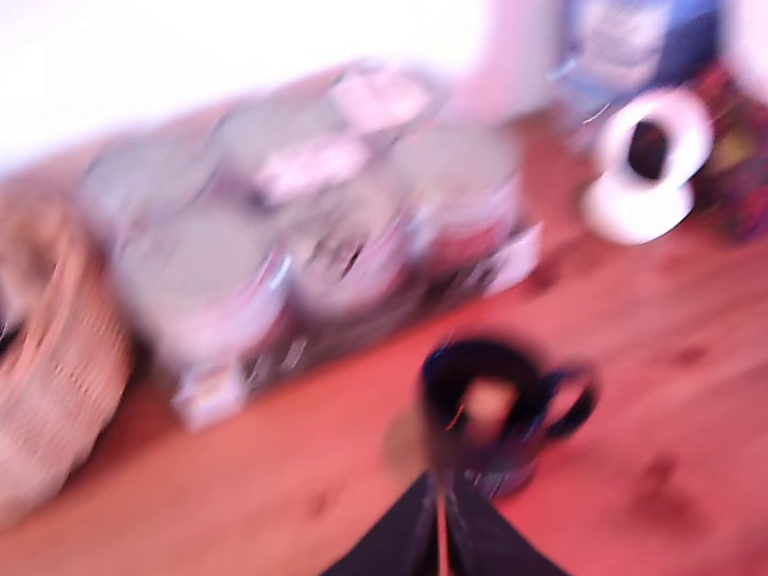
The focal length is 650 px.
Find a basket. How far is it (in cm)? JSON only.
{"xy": [32, 415], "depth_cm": 39.6}
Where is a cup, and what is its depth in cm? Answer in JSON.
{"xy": [499, 463], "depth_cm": 38.4}
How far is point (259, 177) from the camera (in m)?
0.474
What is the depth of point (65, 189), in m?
0.548
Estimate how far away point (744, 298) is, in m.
0.543
